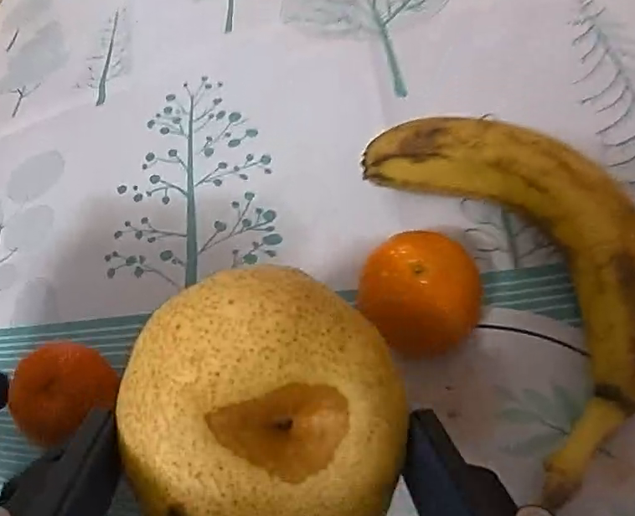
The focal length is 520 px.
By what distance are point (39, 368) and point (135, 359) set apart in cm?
8.8

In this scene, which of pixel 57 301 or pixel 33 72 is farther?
pixel 33 72

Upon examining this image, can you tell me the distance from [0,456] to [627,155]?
0.311 metres

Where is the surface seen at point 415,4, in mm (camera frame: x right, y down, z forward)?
(54, -133, 244)

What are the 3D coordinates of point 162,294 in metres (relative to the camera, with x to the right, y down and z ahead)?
(-0.065, 0.015, 0.208)

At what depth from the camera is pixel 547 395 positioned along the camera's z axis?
0.158 meters

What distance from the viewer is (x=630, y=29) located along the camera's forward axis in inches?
8.25

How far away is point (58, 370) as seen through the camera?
6.49 inches

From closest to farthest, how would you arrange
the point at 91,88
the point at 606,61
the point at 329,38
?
the point at 606,61 → the point at 329,38 → the point at 91,88

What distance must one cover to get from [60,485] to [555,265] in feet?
0.559

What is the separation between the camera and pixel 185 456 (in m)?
0.090

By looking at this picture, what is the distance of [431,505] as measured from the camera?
9.4cm

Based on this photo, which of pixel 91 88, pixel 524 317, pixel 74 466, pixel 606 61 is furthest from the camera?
pixel 91 88

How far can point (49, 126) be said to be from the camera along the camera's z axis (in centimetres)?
27.6

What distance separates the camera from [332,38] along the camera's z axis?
24.6cm

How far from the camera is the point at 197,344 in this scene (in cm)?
9.9

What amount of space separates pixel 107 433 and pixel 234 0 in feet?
0.871

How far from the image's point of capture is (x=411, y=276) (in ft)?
0.496

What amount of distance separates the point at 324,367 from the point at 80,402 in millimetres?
108

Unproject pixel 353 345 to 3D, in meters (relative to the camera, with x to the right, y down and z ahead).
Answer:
(0.008, 0.018, 0.106)

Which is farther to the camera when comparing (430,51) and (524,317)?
(430,51)

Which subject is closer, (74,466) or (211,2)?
(74,466)

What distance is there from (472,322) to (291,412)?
8.1 centimetres
